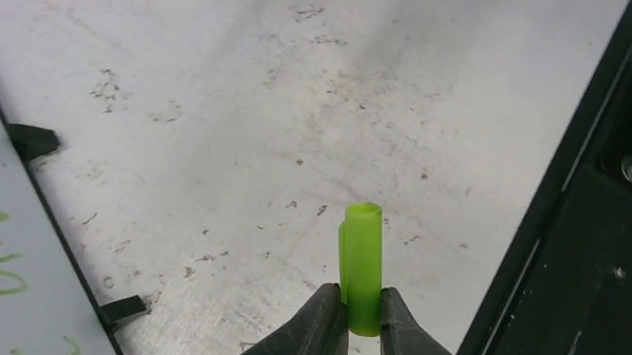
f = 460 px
Compute the real length of the green marker. [inches] Digits only. Answer: 1.6
Farther one, the green marker or the whiteboard? Answer: whiteboard
how wide would u say the green marker is
[inches] Digits only. Answer: 0.5
